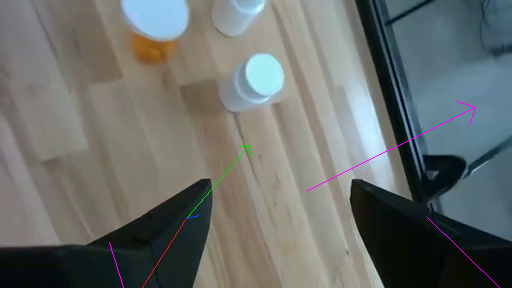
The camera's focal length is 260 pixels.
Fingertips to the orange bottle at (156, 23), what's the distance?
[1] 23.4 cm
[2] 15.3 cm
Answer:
[2] 15.3 cm
